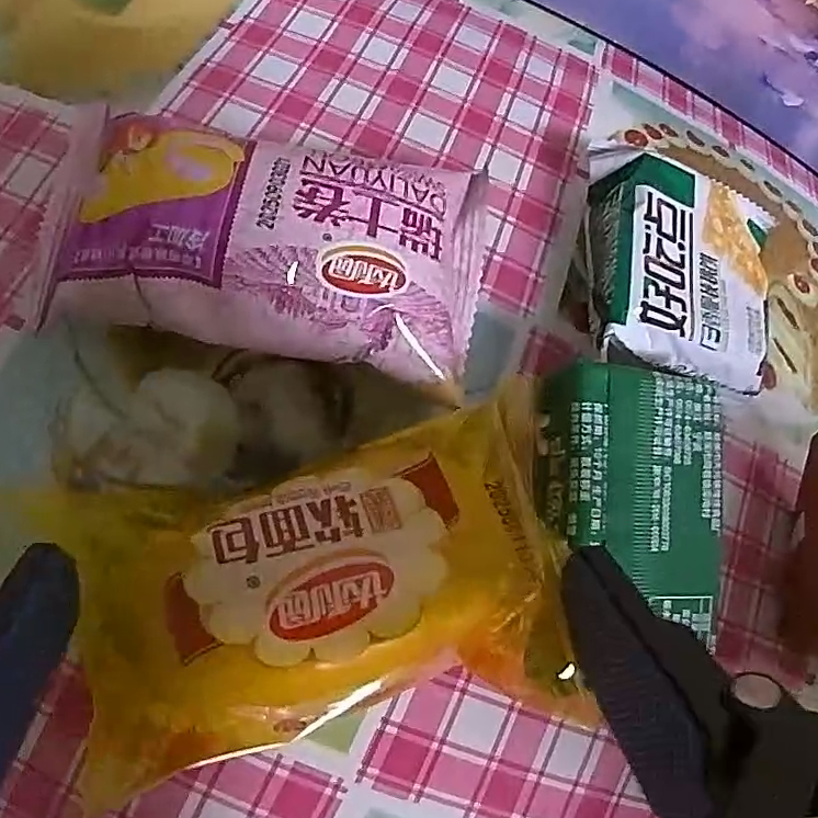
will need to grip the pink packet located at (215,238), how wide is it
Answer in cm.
about 4.7 cm

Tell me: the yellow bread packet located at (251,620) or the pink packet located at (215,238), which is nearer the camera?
the yellow bread packet

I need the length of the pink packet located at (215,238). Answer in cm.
about 10.0 cm

